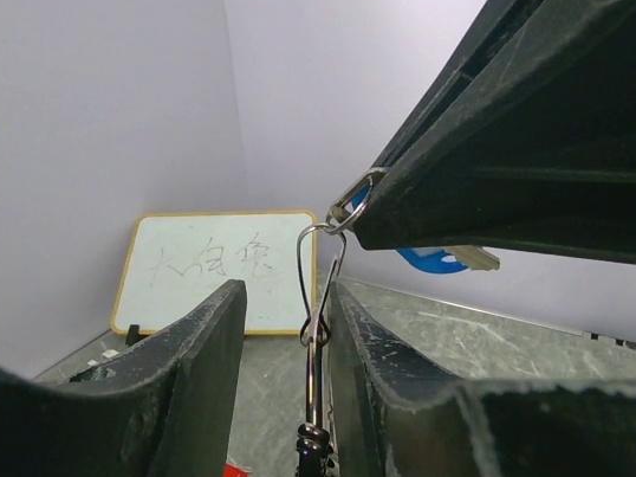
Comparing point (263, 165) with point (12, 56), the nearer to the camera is point (12, 56).
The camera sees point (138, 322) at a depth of 26.0 inches.
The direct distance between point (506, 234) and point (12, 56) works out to 25.2 inches.
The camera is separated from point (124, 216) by 28.6 inches.
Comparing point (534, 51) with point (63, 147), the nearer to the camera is point (534, 51).
